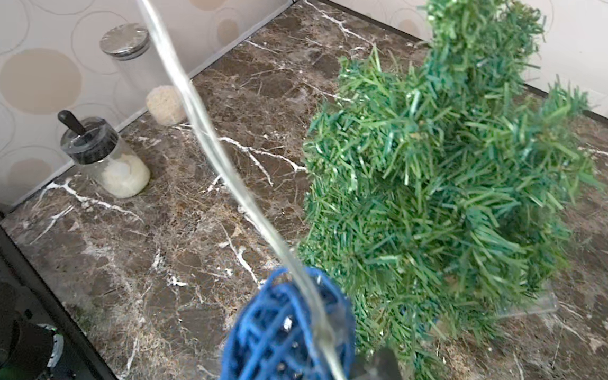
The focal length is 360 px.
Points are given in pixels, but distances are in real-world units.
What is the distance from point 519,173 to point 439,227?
57 mm

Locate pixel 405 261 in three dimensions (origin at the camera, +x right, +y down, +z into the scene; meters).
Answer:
(0.053, 0.034, 0.179)

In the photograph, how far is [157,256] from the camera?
0.556 metres

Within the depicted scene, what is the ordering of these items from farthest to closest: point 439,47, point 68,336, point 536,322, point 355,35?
point 355,35, point 68,336, point 536,322, point 439,47

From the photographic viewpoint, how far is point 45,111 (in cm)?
68.1

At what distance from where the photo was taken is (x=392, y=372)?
82 mm

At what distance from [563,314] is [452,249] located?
13.61 inches

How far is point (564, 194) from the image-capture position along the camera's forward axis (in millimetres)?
180

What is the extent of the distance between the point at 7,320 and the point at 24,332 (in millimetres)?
45

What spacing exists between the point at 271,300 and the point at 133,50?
22.51 inches

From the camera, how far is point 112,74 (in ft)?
2.377

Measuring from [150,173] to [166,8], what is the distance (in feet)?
1.032

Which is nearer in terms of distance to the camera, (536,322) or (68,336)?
(536,322)

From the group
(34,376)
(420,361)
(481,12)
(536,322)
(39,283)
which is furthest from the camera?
(39,283)

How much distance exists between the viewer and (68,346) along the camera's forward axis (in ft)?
1.652

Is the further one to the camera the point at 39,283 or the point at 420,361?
the point at 39,283

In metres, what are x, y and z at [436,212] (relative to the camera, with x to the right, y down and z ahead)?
(0.074, 0.012, 0.188)

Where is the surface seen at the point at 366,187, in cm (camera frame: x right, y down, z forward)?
(3.9, -0.2, 21.2)

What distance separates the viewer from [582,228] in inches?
17.30

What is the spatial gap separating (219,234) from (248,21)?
540 millimetres

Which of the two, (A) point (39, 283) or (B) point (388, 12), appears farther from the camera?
(B) point (388, 12)

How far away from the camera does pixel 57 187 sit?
66.2 cm

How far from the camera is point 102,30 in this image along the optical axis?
675 mm
